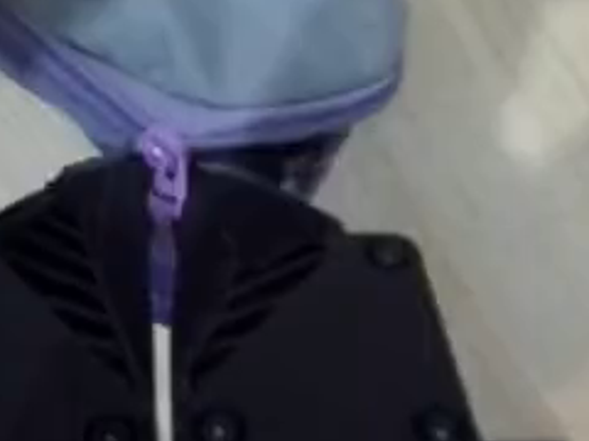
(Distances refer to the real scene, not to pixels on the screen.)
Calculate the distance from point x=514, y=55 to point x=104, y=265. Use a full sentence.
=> In the real scene, point x=514, y=55 and point x=104, y=265 are separated by 6.6in, point to point.
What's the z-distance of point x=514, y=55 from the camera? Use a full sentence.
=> The camera is separated from point x=514, y=55 by 11.2in.
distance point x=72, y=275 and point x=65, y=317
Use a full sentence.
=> As the crow flies, point x=72, y=275 to point x=65, y=317 is 0.4in.
